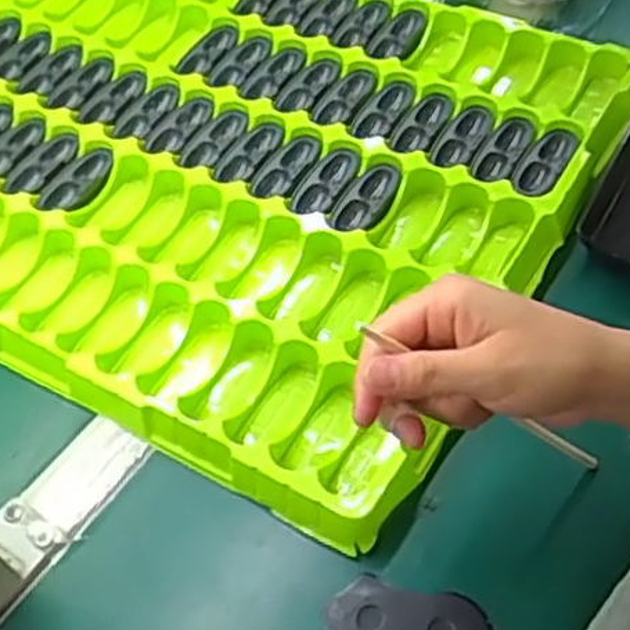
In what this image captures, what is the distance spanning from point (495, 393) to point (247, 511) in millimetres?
183

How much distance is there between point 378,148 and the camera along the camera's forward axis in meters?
0.604

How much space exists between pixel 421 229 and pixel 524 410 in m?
0.230

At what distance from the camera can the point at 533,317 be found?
0.392 metres

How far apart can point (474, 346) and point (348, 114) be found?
30.7cm

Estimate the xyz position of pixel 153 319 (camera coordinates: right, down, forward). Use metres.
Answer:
(-0.100, 0.002, 0.573)

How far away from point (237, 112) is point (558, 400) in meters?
0.361

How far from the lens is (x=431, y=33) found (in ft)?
2.243

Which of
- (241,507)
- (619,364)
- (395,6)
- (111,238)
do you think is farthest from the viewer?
(395,6)

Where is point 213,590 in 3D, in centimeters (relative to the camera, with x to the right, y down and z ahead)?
(-5.3, 14.4, 48.6)

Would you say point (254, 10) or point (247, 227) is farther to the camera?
point (254, 10)

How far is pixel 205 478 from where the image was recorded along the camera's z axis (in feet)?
1.690

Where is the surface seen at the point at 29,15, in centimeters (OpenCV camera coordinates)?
(-22.2, -23.3, 72.2)

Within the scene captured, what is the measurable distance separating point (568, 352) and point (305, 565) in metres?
0.188

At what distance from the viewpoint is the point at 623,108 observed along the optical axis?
595mm

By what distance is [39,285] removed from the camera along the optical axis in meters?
0.622

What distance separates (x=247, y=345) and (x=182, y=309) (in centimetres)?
5.2

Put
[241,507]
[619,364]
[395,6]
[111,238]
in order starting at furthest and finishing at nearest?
[395,6]
[111,238]
[241,507]
[619,364]

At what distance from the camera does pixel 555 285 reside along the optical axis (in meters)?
0.557

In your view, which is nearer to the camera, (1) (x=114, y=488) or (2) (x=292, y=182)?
(1) (x=114, y=488)

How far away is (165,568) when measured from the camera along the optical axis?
495 millimetres

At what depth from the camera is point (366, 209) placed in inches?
23.23
